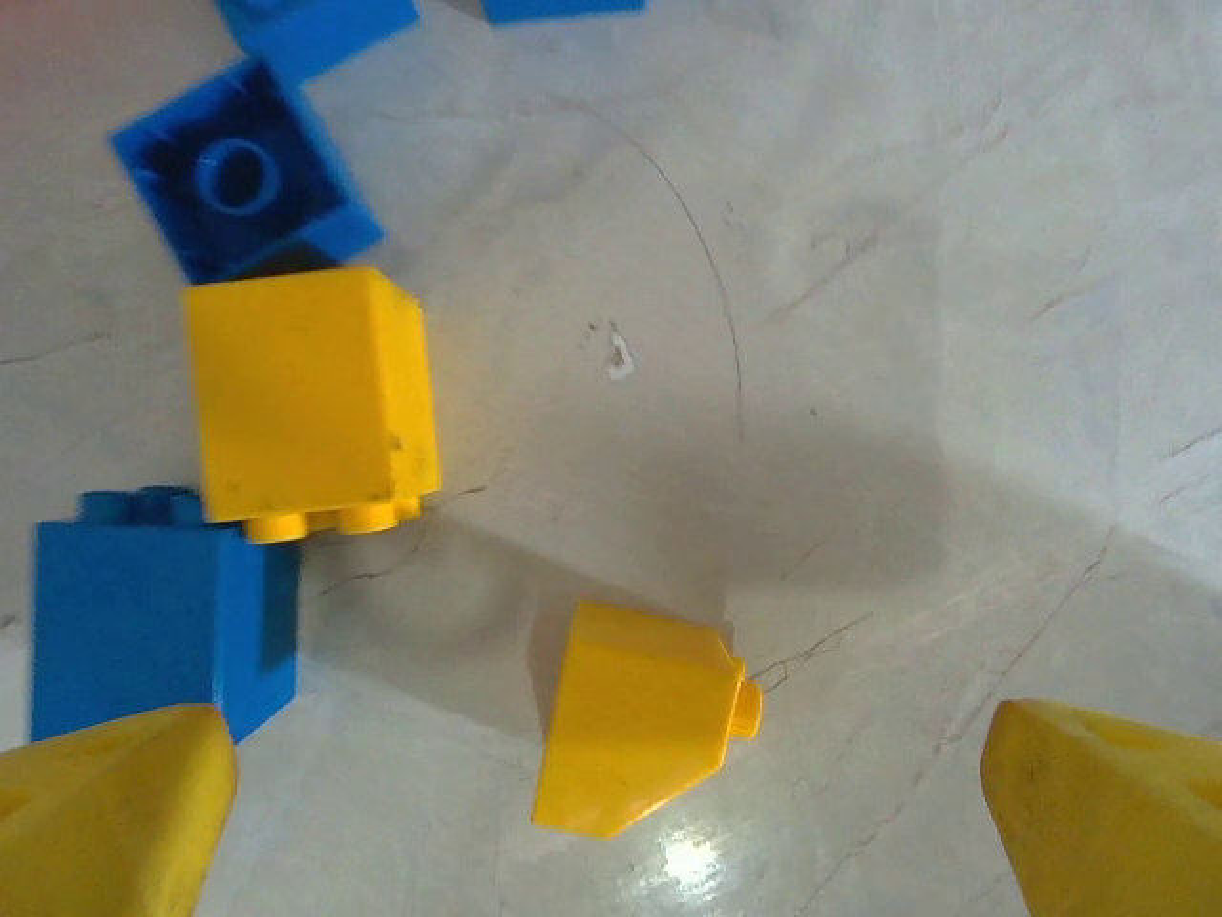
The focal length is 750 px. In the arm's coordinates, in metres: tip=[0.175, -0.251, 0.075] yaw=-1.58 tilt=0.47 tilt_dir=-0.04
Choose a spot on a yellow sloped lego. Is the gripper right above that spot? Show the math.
Yellow sloped lego: at (636, 717)
Spot straight below the gripper: (602, 683)
Gap right in the image ≈ 0.005 m
Gap up in the image ≈ -0.005 m
Image right, in the arm's axes = (cos(yaw), sin(yaw)) = (cos(-1.58), sin(-1.58)) = (-0.009, -1.000)
Image up, in the arm's axes = (-sin(yaw), cos(yaw)) = (1.000, -0.009)
Move = gap right · image right + gap up · image up = 0.005 · (-0.009, -1.000) + (-0.005) · (1.000, -0.009) = (-0.005, -0.005) m
Target = tip + move = (0.175, -0.251) + (-0.005, -0.005) = (0.170, -0.256) m
Distance to move = √((-0.005)² + (-0.005)²) = 0.007 m
Lined up (within 0.02 m)? 0.007 < 0.02, so yes
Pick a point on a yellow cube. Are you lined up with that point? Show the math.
Yellow cube: at (310, 398)
Spot straight below the gripper: (602, 683)
Gap right in the image ≈ -0.046 m
Gap up in the image ≈ 0.047 m
Image right, in the arm's axes = (cos(yaw), sin(yaw)) = (cos(-1.58), sin(-1.58)) = (-0.009, -1.000)
Image up, in the arm's axes = (-sin(yaw), cos(yaw)) = (1.000, -0.009)
Move = gap right · image right + gap up · image up = -0.046 · (-0.009, -1.000) + 0.047 · (1.000, -0.009) = (0.047, 0.046) m
Target = tip + move = (0.175, -0.251) + (0.047, 0.046) = (0.222, -0.205) m
Distance to move = √(0.047² + 0.046²) = 0.066 m
Lined up (within 0.02 m)? 0.066 ≥ 0.02, so no
